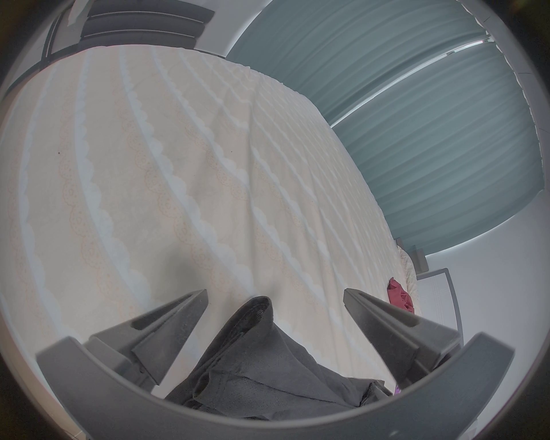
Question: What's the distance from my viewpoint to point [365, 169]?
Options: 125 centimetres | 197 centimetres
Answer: 125 centimetres

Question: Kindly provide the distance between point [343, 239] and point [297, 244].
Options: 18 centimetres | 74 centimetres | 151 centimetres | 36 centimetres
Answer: 18 centimetres

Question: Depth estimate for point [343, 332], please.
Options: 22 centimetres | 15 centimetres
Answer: 22 centimetres

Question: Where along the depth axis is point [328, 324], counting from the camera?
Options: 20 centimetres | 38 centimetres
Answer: 20 centimetres

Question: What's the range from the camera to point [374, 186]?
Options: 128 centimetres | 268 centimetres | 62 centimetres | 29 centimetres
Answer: 128 centimetres

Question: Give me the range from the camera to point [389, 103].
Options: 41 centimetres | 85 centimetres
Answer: 85 centimetres

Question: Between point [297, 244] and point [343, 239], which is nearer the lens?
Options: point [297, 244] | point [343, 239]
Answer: point [297, 244]

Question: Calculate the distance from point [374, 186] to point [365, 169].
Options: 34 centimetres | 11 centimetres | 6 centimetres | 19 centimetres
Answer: 19 centimetres

